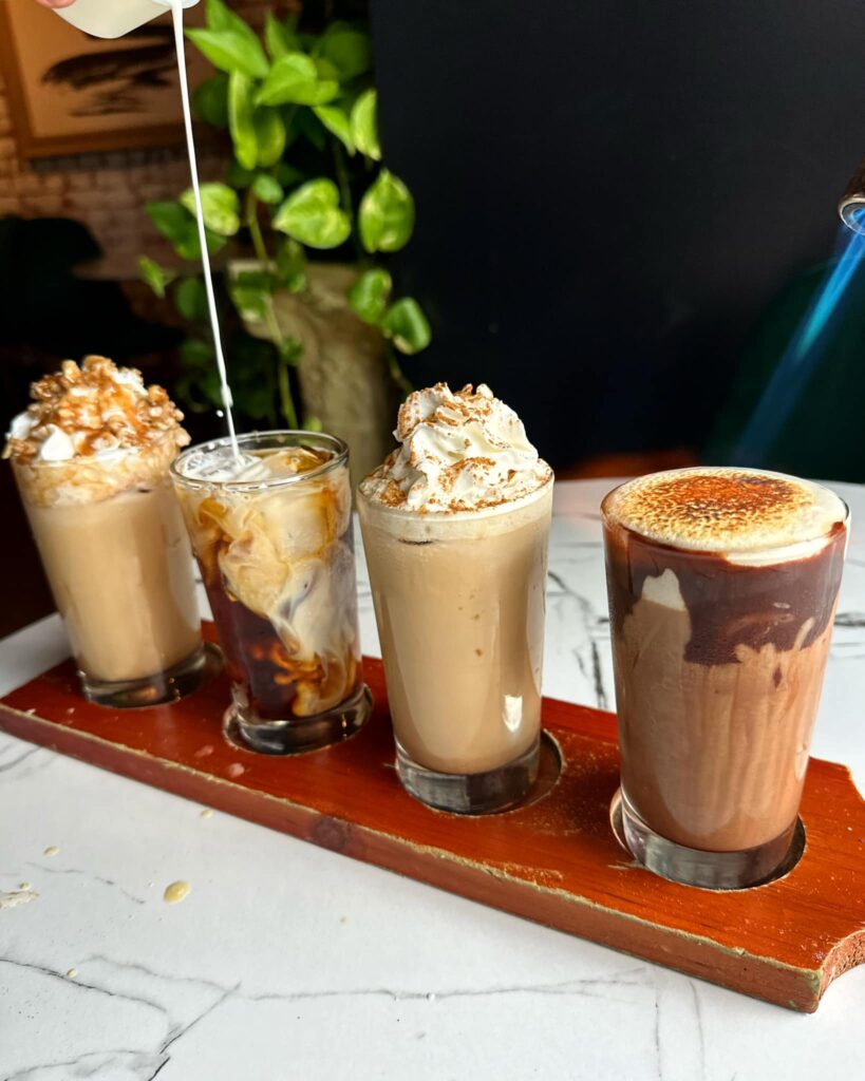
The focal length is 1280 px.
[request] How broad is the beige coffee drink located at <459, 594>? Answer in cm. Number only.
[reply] 6
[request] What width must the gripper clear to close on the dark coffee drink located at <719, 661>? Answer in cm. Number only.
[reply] 6
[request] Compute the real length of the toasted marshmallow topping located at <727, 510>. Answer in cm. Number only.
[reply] 7
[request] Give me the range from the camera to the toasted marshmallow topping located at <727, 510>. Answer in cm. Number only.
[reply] 37
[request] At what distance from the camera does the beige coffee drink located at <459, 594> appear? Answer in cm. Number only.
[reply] 41
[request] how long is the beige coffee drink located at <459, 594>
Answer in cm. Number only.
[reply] 14
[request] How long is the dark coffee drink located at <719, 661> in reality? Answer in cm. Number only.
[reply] 12
